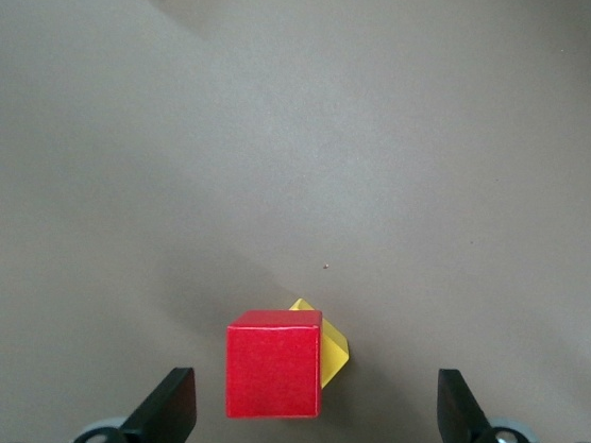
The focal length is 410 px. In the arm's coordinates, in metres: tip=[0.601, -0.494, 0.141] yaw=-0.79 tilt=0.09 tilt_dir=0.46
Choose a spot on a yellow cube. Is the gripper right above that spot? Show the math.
Yellow cube: pixel (336, 347)
Where the gripper would land: (321, 341)
Error right in the image ≈ 0.007 m
Error up in the image ≈ -0.020 m
Image right, in the arm's axes = (cos(yaw), sin(yaw)) = (cos(-0.79), sin(-0.79)) = (0.704, -0.710)
Image up, in the arm's axes = (-sin(yaw), cos(yaw)) = (0.710, 0.704)
Move = error right × image right + error up × image up = 0.007 × (0.704, -0.710) + (-0.020) × (0.710, 0.704) = (-0.009, -0.019) m
Goal = tip + move = (0.601, -0.494) + (-0.009, -0.019) = (0.592, -0.513) m
Distance to move = √((-0.009)² + (-0.019)²) = 0.021 m
Lined up (within 0.02 m)? 0.021 ≥ 0.02, so no
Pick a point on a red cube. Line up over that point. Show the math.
Red cube: pixel (273, 364)
Where the gripper would land: (321, 341)
Error right in the image ≈ -0.025 m
Error up in the image ≈ -0.011 m
Image right, in the arm's axes = (cos(yaw), sin(yaw)) = (cos(-0.79), sin(-0.79)) = (0.704, -0.710)
Image up, in the arm's axes = (-sin(yaw), cos(yaw)) = (0.710, 0.704)
Move = error right × image right + error up × image up = -0.025 × (0.704, -0.710) + (-0.011) × (0.710, 0.704) = (-0.025, 0.010) m
Goal = tip + move = (0.601, -0.494) + (-0.025, 0.010) = (0.576, -0.484) m
Distance to move = √((-0.025)² + 0.010²) = 0.027 m
Lined up before moving (within 0.02 m)? 0.027 ≥ 0.02, so no
